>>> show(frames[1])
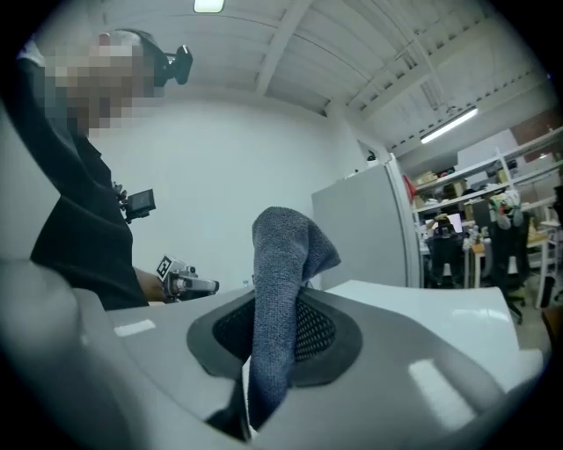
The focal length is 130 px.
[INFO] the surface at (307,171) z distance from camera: 1.108 m.
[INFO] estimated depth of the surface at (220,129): 0.870 m.
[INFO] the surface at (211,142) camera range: 0.827 m.
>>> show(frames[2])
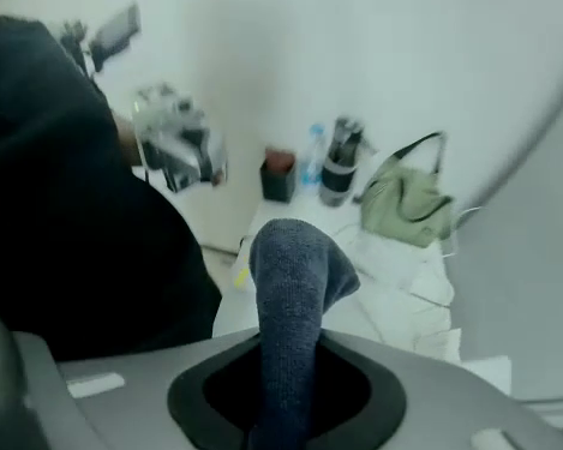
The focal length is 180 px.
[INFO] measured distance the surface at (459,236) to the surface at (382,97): 0.441 m.
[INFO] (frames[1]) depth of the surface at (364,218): 0.612 m.
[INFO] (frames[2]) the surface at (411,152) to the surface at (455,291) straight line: 0.395 m.
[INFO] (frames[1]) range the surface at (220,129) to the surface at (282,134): 0.528 m.
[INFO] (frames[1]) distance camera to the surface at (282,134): 1.081 m.
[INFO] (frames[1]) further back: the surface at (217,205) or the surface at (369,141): The surface at (369,141).
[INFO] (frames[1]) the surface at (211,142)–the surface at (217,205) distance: 0.496 m.
